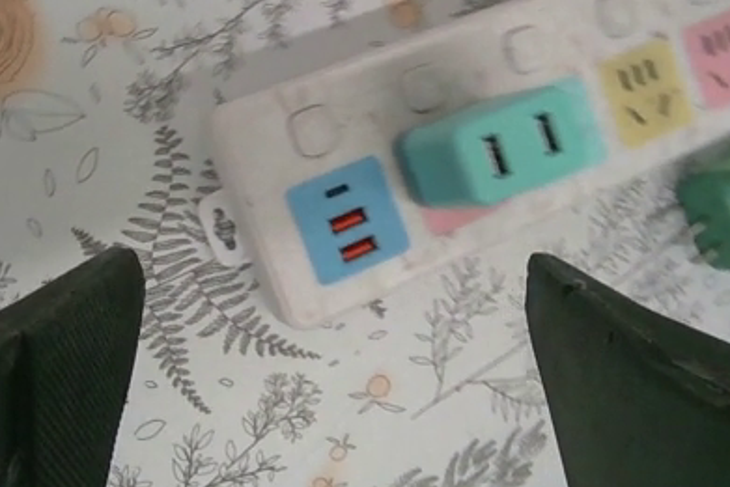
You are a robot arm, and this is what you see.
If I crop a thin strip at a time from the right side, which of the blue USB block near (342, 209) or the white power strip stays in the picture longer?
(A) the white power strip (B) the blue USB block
B
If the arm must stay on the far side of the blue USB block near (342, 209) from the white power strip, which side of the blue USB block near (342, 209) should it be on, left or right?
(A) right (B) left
B
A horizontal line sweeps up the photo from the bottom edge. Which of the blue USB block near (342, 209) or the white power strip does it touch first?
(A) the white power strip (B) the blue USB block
B
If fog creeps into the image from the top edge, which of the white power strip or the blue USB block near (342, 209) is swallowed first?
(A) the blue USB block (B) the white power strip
B
